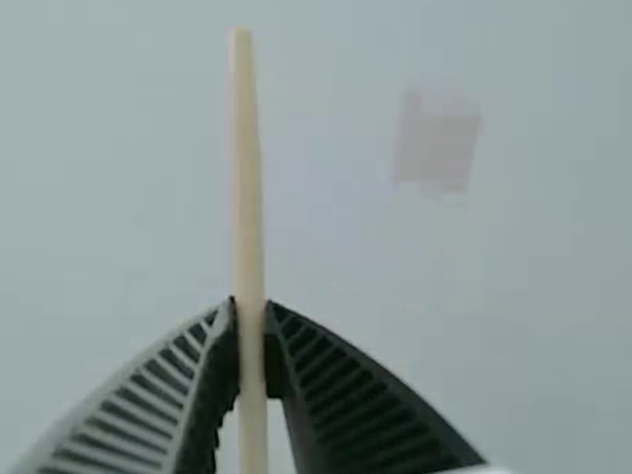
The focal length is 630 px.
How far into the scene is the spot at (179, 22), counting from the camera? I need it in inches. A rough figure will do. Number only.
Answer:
13
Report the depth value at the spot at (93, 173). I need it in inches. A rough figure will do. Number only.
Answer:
13
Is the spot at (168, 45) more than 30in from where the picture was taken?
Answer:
no
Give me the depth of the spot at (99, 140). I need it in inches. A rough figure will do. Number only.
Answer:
13
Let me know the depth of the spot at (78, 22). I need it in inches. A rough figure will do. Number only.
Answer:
13
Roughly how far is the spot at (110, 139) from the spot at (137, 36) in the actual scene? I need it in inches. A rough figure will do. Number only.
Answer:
2
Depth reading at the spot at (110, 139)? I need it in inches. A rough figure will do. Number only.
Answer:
13
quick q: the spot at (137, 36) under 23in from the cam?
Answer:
yes
